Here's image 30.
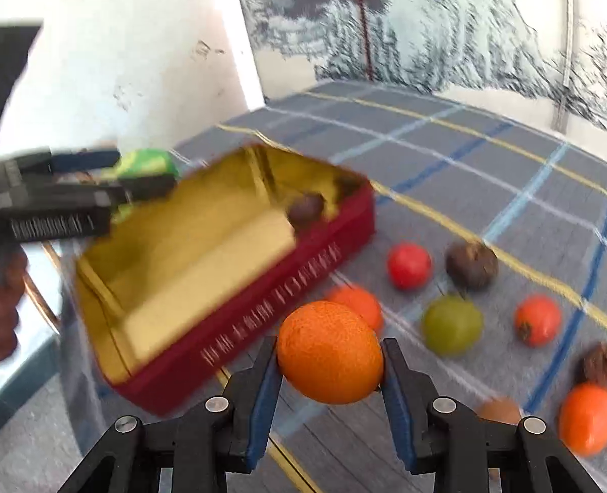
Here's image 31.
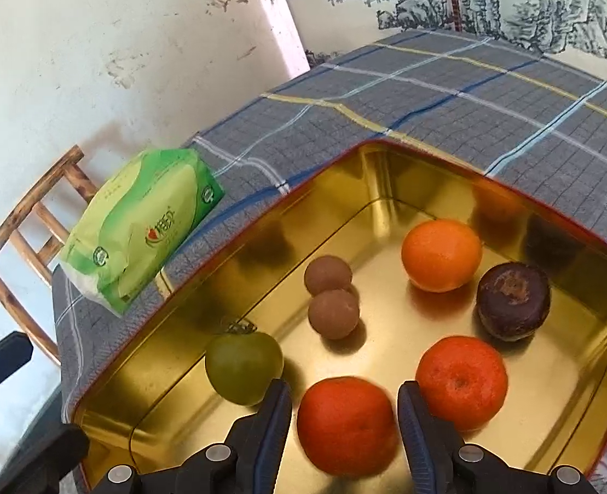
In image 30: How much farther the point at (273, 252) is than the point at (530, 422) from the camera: twenty-two centimetres.
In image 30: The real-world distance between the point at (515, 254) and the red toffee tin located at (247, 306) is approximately twenty-one centimetres.
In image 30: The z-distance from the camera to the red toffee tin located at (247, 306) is nineteen centimetres.
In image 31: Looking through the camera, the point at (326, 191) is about nineteen centimetres away.
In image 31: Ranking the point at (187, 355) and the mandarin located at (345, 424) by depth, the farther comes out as the point at (187, 355).
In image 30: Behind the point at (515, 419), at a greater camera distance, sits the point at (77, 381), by nine centimetres.
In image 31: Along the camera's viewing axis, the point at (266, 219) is seventeen centimetres out.
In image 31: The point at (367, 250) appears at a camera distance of twenty centimetres.
